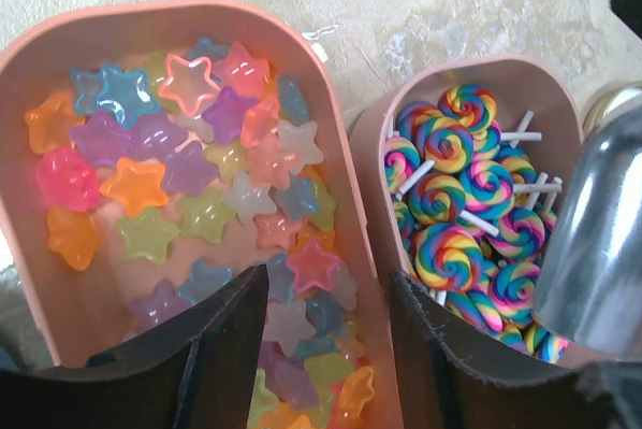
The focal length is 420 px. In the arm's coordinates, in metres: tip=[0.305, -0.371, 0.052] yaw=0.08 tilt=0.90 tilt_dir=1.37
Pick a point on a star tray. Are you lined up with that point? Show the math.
Star tray: at (161, 9)
Going straight down, the gripper lands at: (313, 269)
Gap right in the image ≈ -0.055 m
Gap up in the image ≈ 0.085 m
Image right, in the arm's axes = (cos(yaw), sin(yaw)) = (cos(0.08), sin(0.08)) = (0.997, 0.080)
Image up, in the arm's axes = (-sin(yaw), cos(yaw)) = (-0.080, 0.997)
Move = gap right × image right + gap up × image up = -0.055 × (0.997, 0.080) + 0.085 × (-0.080, 0.997) = (-0.062, 0.080) m
Target = tip + move = (0.305, -0.371) + (-0.062, 0.080) = (0.243, -0.291) m
Distance to move = √((-0.062)² + 0.080²) = 0.101 m
Lined up (within 0.02 m)? 0.101 ≥ 0.02, so no
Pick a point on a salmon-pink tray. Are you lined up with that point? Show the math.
Salmon-pink tray: at (140, 13)
Going straight down, the gripper lands at: (313, 269)
Gap right in the image ≈ -0.062 m
Gap up in the image ≈ 0.083 m
Image right, in the arm's axes = (cos(yaw), sin(yaw)) = (cos(0.08), sin(0.08)) = (0.997, 0.080)
Image up, in the arm's axes = (-sin(yaw), cos(yaw)) = (-0.080, 0.997)
Move = gap right × image right + gap up × image up = -0.062 × (0.997, 0.080) + 0.083 × (-0.080, 0.997) = (-0.068, 0.078) m
Target = tip + move = (0.305, -0.371) + (-0.068, 0.078) = (0.237, -0.293) m
Distance to move = √((-0.068)² + 0.078²) = 0.103 m
Lined up (within 0.02 m)? 0.103 ≥ 0.02, so no
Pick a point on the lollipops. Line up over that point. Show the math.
Lollipops: at (462, 204)
Going straight down, the gripper lands at: (313, 269)
Gap right in the image ≈ 0.059 m
Gap up in the image ≈ 0.026 m
Image right, in the arm's axes = (cos(yaw), sin(yaw)) = (cos(0.08), sin(0.08)) = (0.997, 0.080)
Image up, in the arm's axes = (-sin(yaw), cos(yaw)) = (-0.080, 0.997)
Move = gap right × image right + gap up × image up = 0.059 × (0.997, 0.080) + 0.026 × (-0.080, 0.997) = (0.057, 0.031) m
Target = tip + move = (0.305, -0.371) + (0.057, 0.031) = (0.362, -0.340) m
Distance to move = √(0.057² + 0.031²) = 0.065 m
Lined up to begin with (within 0.02 m)? 0.065 ≥ 0.02, so no
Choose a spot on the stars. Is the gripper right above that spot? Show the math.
Stars: at (183, 183)
Going straight down, the gripper lands at: (313, 269)
Gap right in the image ≈ -0.049 m
Gap up in the image ≈ 0.033 m
Image right, in the arm's axes = (cos(yaw), sin(yaw)) = (cos(0.08), sin(0.08)) = (0.997, 0.080)
Image up, in the arm's axes = (-sin(yaw), cos(yaw)) = (-0.080, 0.997)
Move = gap right × image right + gap up × image up = -0.049 × (0.997, 0.080) + 0.033 × (-0.080, 0.997) = (-0.051, 0.029) m
Target = tip + move = (0.305, -0.371) + (-0.051, 0.029) = (0.254, -0.342) m
Distance to move = √((-0.051)² + 0.029²) = 0.059 m
Lined up (within 0.02 m)? 0.059 ≥ 0.02, so no
